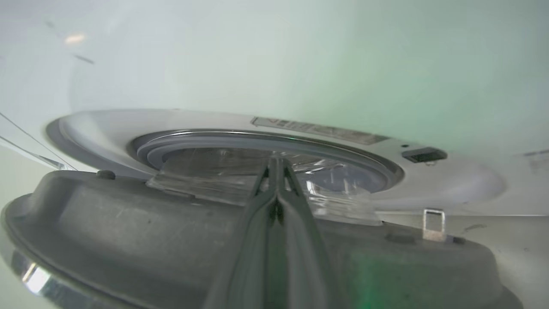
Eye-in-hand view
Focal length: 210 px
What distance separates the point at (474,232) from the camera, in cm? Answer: 45
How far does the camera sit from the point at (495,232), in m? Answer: 0.42
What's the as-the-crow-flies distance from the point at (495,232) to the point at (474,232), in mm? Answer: 36
